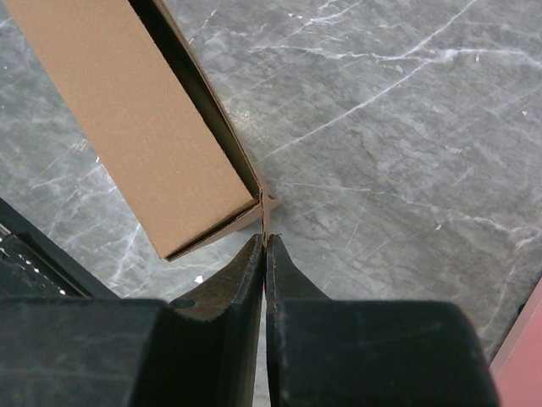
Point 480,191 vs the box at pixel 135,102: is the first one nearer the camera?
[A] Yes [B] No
[B] No
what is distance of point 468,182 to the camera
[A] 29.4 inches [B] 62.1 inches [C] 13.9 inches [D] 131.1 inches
[C] 13.9 inches
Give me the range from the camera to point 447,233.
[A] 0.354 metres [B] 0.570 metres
[A] 0.354 metres
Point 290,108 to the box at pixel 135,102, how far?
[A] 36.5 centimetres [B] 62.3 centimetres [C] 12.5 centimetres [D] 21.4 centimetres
[D] 21.4 centimetres
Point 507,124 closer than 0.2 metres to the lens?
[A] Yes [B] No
[B] No
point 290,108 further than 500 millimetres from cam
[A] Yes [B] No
[B] No
